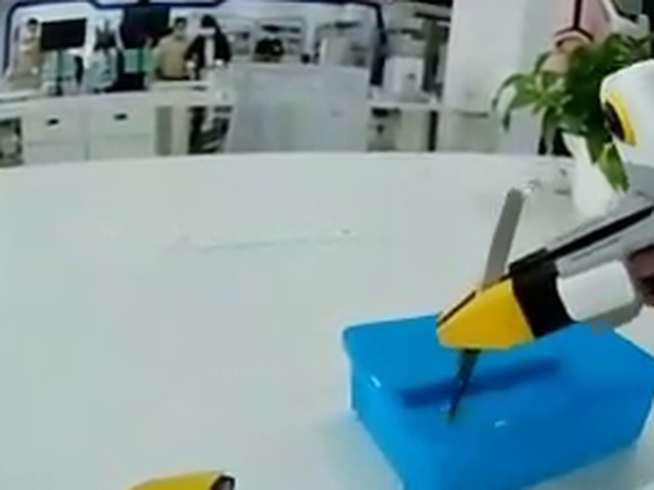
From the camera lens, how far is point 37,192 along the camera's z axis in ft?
2.689

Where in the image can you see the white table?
[20,334]

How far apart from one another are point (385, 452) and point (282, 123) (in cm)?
156.1

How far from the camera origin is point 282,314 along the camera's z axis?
1.477ft

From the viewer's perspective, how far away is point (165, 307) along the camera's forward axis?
1.488 feet

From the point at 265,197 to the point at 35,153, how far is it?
2.156 metres

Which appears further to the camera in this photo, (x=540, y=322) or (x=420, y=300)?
(x=420, y=300)

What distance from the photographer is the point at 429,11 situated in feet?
15.415

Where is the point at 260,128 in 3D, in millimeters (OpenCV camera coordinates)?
(-231, -381, 1700)

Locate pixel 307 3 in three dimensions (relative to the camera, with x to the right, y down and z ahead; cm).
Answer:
(-30.0, -237.1, 478.3)

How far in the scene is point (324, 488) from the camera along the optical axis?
0.258m

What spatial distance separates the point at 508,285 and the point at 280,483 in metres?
0.162

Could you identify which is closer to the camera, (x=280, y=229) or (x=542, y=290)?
(x=542, y=290)

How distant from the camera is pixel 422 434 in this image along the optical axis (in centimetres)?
22.3

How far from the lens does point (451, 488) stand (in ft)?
0.728

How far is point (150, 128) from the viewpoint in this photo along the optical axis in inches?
97.33

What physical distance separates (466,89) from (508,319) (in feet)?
10.903

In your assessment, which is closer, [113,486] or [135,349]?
[113,486]
